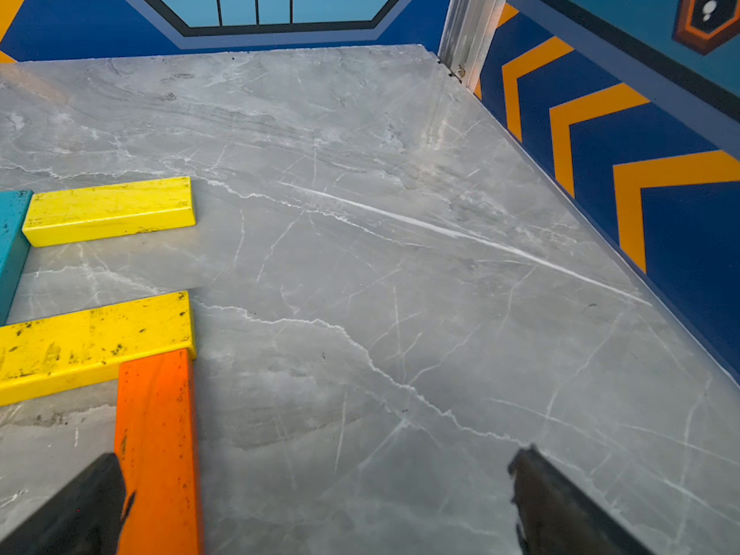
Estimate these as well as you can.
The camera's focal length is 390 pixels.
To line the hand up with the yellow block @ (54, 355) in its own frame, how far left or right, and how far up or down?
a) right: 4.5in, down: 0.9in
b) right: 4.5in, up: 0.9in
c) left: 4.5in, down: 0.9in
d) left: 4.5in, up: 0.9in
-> c
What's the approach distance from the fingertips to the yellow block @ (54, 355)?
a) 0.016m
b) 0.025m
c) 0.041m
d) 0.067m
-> d
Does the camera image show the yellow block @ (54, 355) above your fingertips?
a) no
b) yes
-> b
